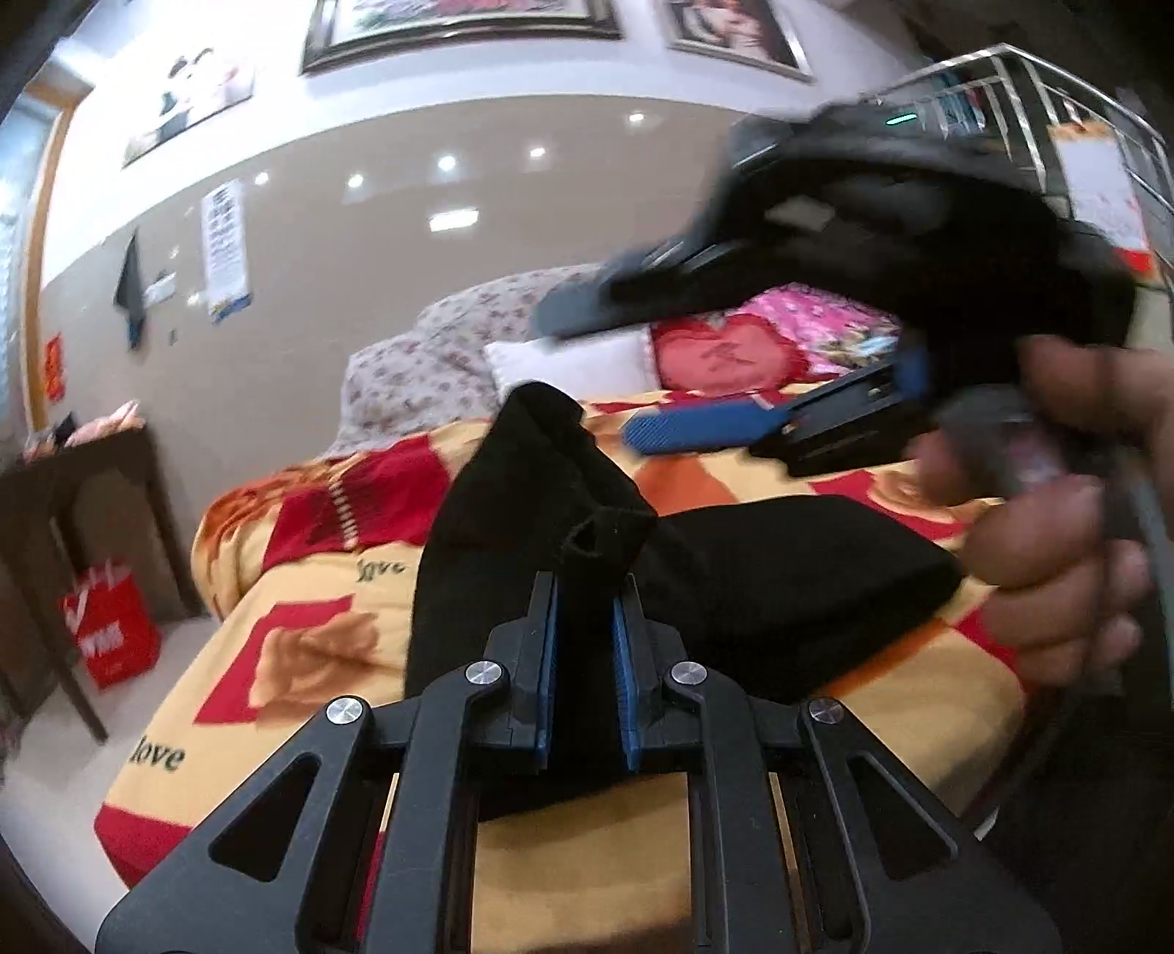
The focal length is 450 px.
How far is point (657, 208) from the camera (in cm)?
142.8
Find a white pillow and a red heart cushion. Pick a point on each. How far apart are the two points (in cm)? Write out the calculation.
White pillow: pixel (613, 362), depth ≈ 104.7 cm
Red heart cushion: pixel (739, 356), depth ≈ 106.4 cm
Offset across the image ≈ 32.6 cm
Depth offset = 106.4 − 104.7 = 1.7 cm
Total distance = √(offset across the image² + depth offset²) = √(32.6² + 1.7²) = 32.6 cm
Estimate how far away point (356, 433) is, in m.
1.051
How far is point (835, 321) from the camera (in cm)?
118.0
